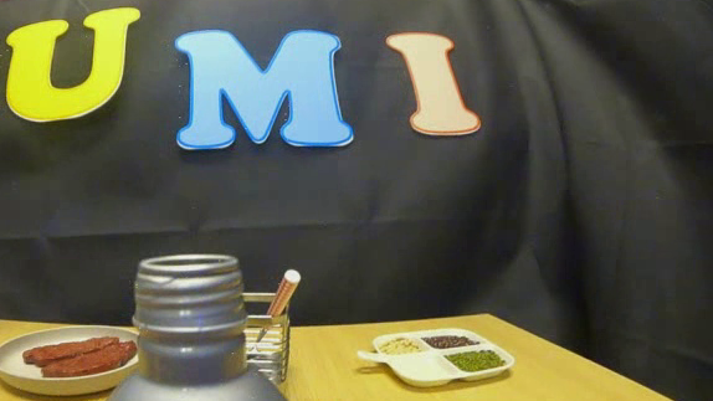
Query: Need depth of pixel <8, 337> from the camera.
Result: 40.7 centimetres
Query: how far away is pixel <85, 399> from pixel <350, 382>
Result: 28.2 centimetres
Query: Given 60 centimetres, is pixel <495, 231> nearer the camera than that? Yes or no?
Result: no
